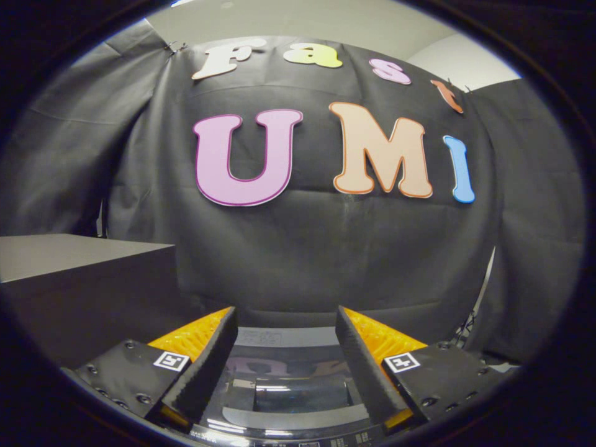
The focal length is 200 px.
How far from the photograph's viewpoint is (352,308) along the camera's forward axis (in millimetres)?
508

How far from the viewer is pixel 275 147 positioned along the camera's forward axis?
48.2 centimetres

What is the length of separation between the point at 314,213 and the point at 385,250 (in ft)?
0.732

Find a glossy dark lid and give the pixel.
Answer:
[295,372]

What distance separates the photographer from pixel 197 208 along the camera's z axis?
490 mm

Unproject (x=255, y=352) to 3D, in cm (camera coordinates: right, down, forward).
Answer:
(-7.8, 27.4, 29.8)

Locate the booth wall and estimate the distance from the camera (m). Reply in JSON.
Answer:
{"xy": [326, 254], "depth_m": 0.499}

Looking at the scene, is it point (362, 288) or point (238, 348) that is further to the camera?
point (362, 288)

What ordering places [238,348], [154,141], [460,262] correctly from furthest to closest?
1. [460,262]
2. [154,141]
3. [238,348]

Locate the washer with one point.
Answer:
[289, 397]

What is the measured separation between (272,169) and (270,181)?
3.7cm

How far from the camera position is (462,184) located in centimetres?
53.5

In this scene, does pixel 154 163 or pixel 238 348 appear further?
pixel 154 163

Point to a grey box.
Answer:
(77, 273)

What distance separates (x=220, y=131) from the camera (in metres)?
0.483

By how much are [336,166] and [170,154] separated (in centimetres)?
47.9

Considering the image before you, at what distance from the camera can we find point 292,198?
490mm

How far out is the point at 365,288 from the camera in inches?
19.95

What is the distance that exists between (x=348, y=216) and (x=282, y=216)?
163 millimetres

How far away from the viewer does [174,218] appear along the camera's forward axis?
1.601ft

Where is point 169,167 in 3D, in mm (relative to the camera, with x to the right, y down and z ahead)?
(-369, -192, 485)
